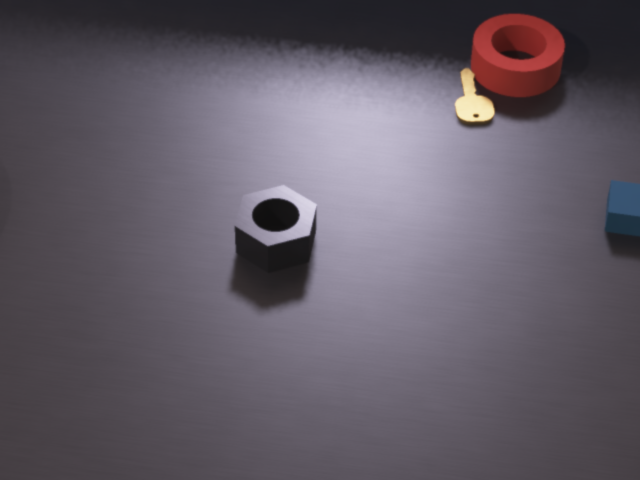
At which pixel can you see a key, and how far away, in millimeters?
(472, 103), 885 millimeters

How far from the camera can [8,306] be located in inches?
30.67

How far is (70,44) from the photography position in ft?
3.026

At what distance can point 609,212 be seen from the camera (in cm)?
81.0

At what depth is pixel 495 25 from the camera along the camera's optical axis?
0.909 m

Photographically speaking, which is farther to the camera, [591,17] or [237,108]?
[591,17]

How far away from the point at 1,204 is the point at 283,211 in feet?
0.495

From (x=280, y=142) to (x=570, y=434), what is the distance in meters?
0.243

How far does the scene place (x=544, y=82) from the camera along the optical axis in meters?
0.892

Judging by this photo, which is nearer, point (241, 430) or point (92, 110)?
point (241, 430)

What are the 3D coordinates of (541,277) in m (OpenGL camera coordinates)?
(0.113, -0.019, -0.797)

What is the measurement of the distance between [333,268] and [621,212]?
15.2cm

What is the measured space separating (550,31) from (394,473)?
1.033 ft

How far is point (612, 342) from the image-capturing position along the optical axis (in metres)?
0.767

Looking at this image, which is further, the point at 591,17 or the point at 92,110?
the point at 591,17

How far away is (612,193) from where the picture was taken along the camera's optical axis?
0.819 metres

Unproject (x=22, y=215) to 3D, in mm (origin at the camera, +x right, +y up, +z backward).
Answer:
(-157, 13, -823)

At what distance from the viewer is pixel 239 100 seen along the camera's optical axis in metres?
0.889
